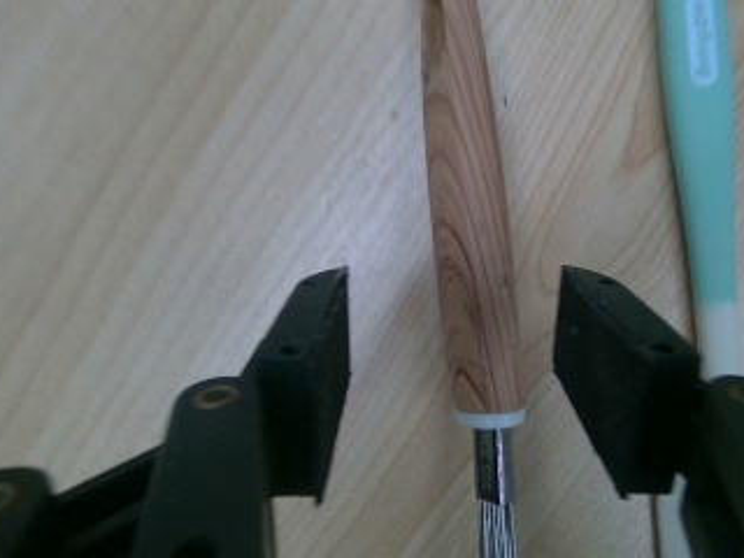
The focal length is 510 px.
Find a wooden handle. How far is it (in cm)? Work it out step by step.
Position in the image: (468, 205)
Edges: (431, 210), (505, 203)
Apparent size = √((505 - 431)² + (210 - 203)²) = 74 px
Actual size ≈ 1.9 cm
Distance = focal length × actual size / apparent size = 510 × 1.9 / 74 = 13.1 cm
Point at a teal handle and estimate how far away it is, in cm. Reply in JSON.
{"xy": [694, 33], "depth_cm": 13.2}
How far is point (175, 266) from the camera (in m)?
0.157
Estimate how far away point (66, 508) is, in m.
0.061
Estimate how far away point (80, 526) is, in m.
0.062
